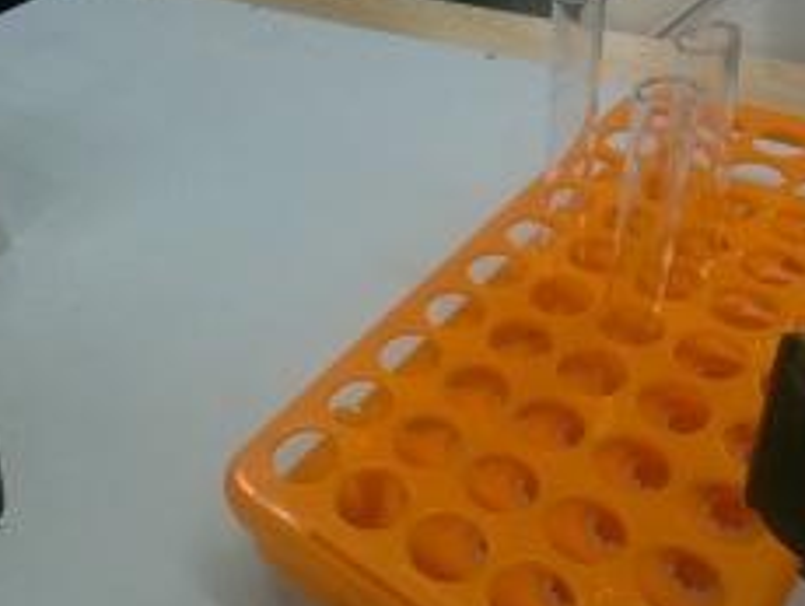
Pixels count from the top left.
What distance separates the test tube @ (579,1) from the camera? ~22cm
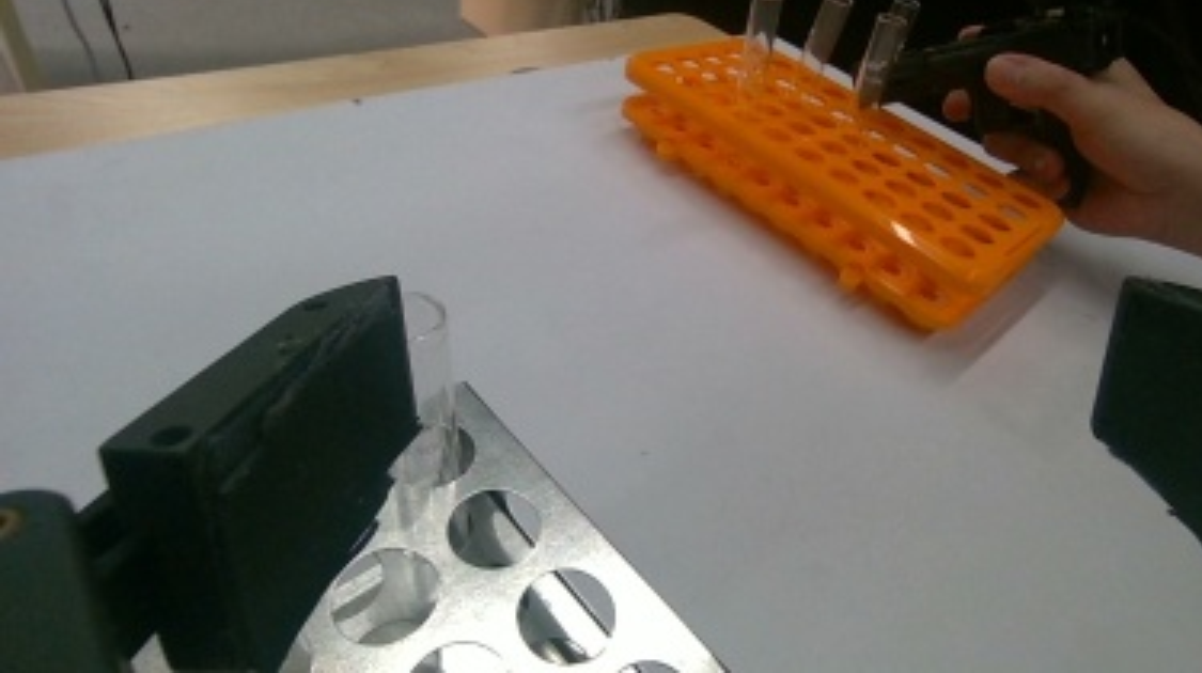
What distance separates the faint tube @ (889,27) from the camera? ~35cm
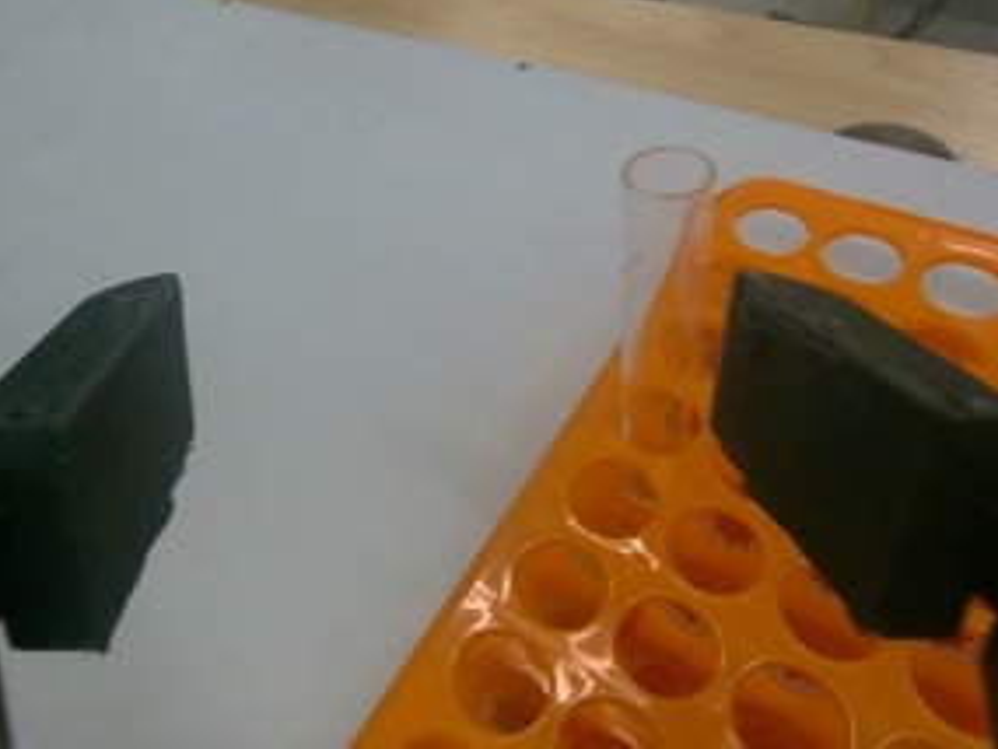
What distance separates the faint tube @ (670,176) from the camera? ~13cm
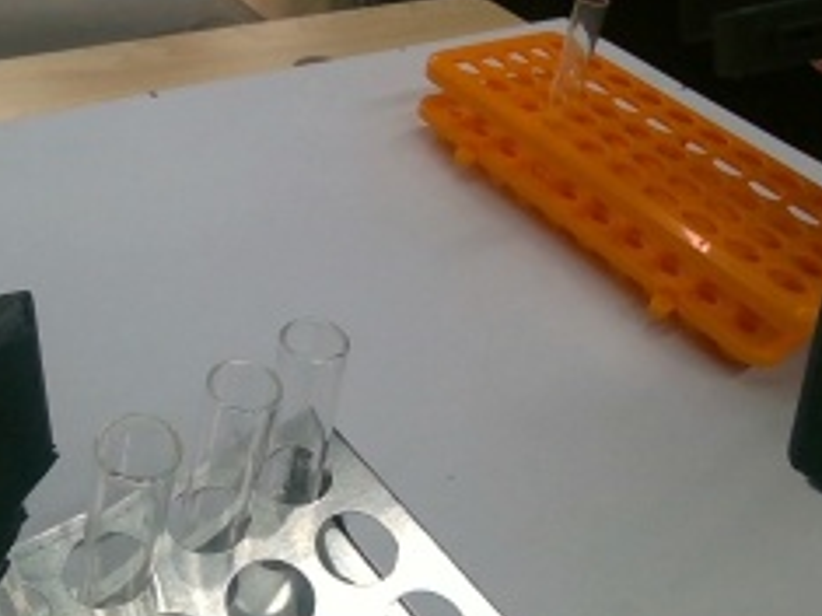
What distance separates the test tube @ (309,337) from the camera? ~16cm
